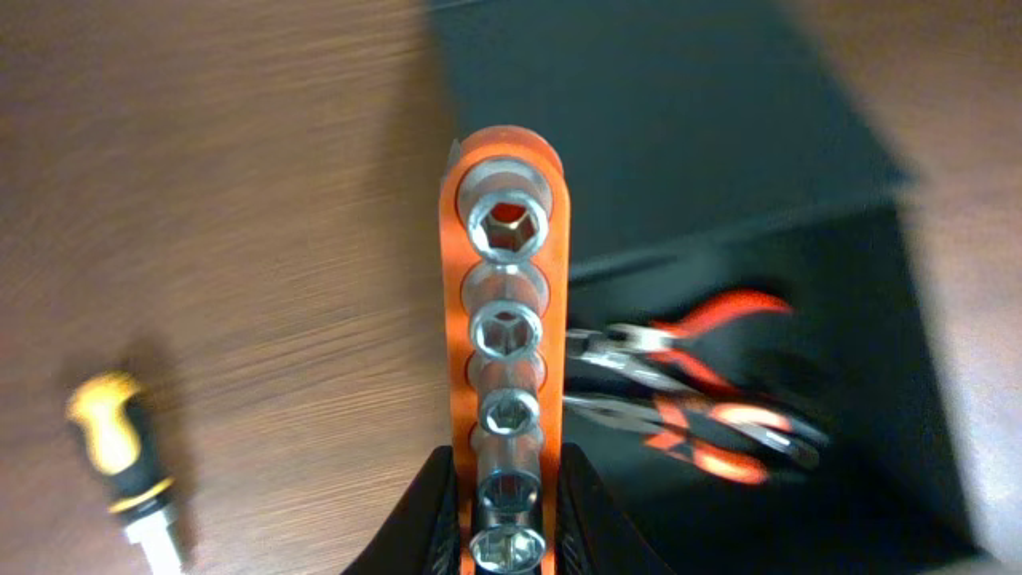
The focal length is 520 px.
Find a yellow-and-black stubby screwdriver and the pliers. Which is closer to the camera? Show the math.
Yellow-and-black stubby screwdriver: at (104, 406), depth ≈ 25.3 cm
Pliers: at (746, 441), depth ≈ 30.9 cm
Compare the depths: 25.3 < 30.9
Closer to the camera: yellow-and-black stubby screwdriver
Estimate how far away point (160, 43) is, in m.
0.28
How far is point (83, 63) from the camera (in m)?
0.28
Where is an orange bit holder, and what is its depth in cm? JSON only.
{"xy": [508, 141], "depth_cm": 6.7}
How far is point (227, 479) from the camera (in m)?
0.29
